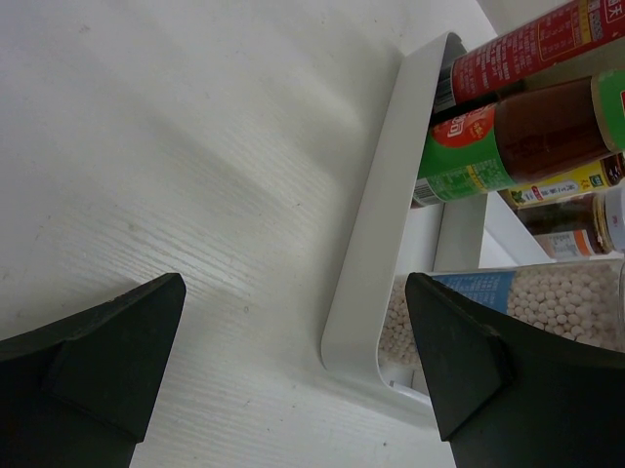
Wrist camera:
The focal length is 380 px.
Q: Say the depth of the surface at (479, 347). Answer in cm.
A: 9 cm
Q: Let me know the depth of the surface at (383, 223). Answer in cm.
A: 23 cm
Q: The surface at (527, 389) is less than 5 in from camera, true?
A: Yes
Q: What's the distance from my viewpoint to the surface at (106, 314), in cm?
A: 10 cm
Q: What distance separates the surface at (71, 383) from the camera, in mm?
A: 81 mm
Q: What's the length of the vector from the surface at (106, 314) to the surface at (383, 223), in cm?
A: 16 cm
